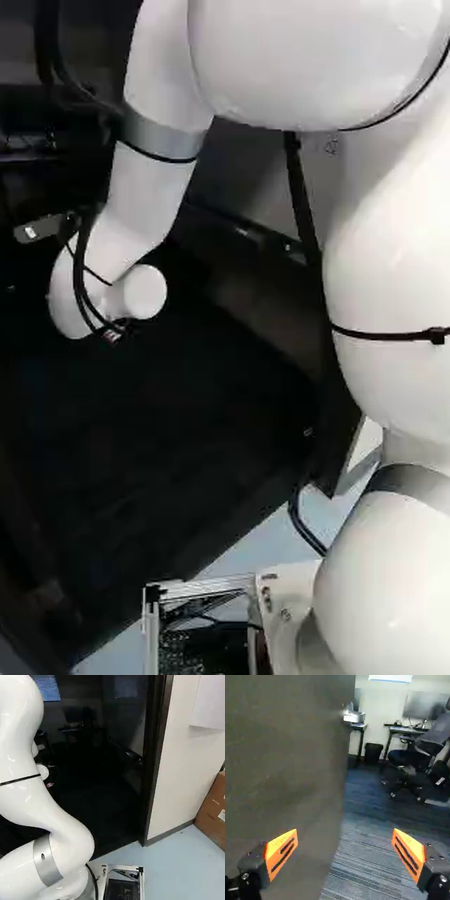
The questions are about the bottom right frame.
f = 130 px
nearest pick (the dark office chair seen at (435, 731), the monitor seen at (419, 705)): dark office chair
the black bin seen at (373, 753) camera range (feet): 8.7
width of the black bin seen at (373, 753) (feet): 1.0
depth reading for the door seen at (257, 766) (feet): 0.6
estimated depth of the tabletop seen at (406, 731) (feet): 6.8
